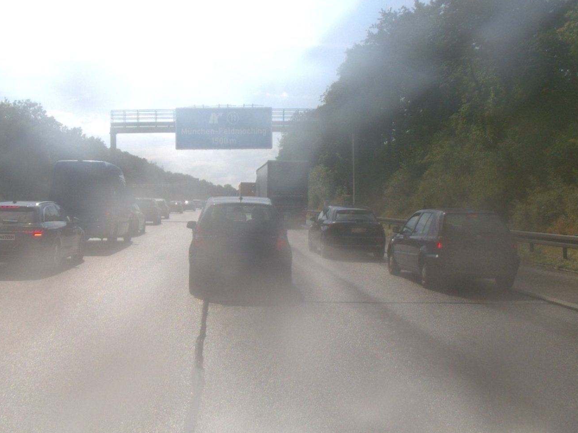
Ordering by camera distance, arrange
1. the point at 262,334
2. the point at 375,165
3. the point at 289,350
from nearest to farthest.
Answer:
the point at 289,350, the point at 262,334, the point at 375,165

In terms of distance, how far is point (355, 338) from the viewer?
27.2 ft

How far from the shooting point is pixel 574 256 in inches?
766

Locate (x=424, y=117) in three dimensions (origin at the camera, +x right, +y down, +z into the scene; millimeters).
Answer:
(12592, -8810, 67514)

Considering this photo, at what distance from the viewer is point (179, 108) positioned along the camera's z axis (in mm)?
58898

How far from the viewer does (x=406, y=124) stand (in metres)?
60.0

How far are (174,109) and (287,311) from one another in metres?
50.2

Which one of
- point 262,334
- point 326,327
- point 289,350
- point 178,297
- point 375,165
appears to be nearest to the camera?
point 289,350

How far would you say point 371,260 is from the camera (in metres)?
19.9

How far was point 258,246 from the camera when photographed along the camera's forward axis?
38.5 feet

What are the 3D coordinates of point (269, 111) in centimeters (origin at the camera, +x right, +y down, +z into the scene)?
(-162, -835, 5948)

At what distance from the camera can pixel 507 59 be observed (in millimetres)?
34831

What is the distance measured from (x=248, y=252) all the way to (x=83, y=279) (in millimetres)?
4104

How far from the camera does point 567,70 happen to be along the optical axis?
3299 cm

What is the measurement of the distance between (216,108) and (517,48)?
29155mm

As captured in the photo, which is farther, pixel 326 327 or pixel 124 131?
pixel 124 131

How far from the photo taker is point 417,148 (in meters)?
55.1

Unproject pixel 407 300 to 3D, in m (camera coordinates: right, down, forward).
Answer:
(1.87, 1.27, 11.54)

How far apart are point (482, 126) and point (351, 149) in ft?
78.7

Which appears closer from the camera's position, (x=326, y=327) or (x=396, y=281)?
(x=326, y=327)

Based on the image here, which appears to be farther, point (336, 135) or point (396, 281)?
point (336, 135)

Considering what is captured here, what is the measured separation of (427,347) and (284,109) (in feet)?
173

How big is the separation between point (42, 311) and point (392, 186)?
48722 millimetres
